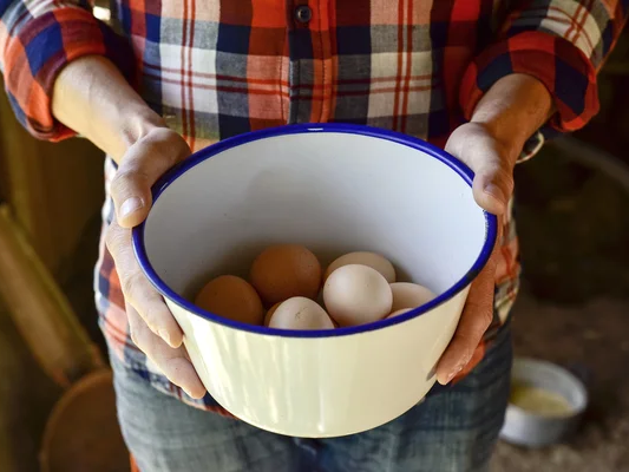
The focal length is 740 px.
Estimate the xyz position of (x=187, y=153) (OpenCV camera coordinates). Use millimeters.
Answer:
(-86, -56, 502)

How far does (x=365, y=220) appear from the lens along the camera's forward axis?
55 centimetres

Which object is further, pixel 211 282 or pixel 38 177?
pixel 38 177

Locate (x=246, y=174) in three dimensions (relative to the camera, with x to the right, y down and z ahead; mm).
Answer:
(-47, -42, 505)

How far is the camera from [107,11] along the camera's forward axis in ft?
2.04

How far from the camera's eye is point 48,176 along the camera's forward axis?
1.36 meters

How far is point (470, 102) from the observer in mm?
589

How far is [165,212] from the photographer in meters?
0.47

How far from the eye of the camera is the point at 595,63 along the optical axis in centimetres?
64

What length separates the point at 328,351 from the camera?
38cm

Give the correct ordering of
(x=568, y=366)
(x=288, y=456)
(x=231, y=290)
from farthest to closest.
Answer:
(x=568, y=366) → (x=288, y=456) → (x=231, y=290)

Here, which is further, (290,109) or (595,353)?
(595,353)

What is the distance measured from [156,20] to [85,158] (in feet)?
3.09

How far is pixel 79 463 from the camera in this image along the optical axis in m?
1.13

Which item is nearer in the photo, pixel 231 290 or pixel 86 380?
pixel 231 290

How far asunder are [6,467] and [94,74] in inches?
30.1

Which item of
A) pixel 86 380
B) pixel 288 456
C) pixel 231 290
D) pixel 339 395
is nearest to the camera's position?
pixel 339 395

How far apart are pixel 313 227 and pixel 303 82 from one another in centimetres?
11

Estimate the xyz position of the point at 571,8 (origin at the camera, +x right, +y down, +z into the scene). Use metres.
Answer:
(0.21, -0.18, 0.60)

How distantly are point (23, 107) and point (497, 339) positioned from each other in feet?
1.45

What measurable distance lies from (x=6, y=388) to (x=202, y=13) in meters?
0.81

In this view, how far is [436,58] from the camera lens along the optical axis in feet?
1.89

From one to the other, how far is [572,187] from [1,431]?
4.25 ft
